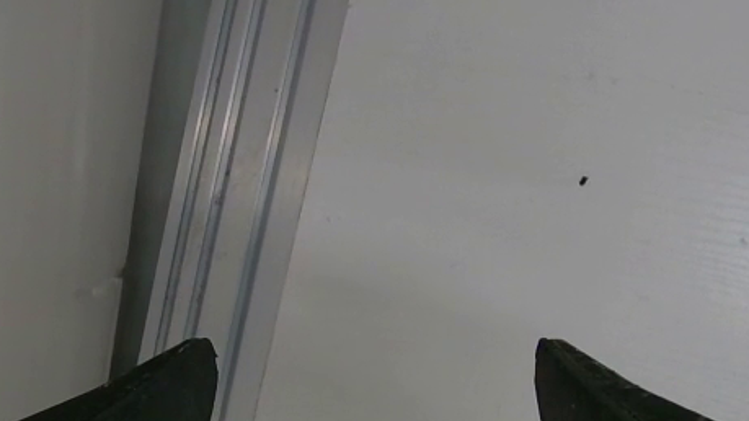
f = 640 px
gripper approach offset of the aluminium rail located at (x=235, y=128)	21.9 cm.
the aluminium rail located at (x=235, y=128) left or right of hand	Left.
